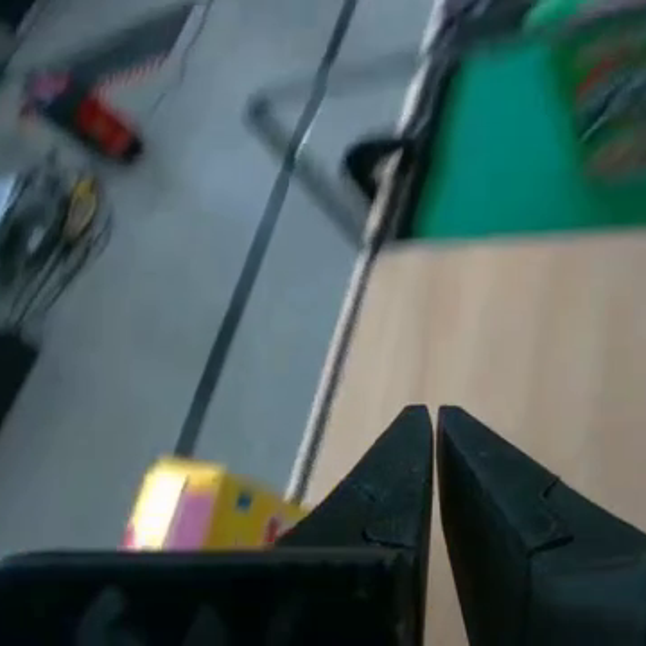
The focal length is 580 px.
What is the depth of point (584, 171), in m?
0.370
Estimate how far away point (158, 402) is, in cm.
175.9
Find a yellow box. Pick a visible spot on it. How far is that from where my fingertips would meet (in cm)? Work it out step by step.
Where the fingertips would meet: at (434, 430), depth ≈ 11.0 cm
Yellow box: at (205, 510), depth ≈ 20.4 cm
Ahead = object depth − fingertip depth = 20.4 − 11.0 = 9.4 cm
Right of the fingertips ≈ -7.2 cm
Down from the fingertips ≈ 4.5 cm
Distance = √(ahead² + right² + down²) = √(9.4² + (-7.2)² + 4.5²) = 12.7 cm
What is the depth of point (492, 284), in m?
0.333
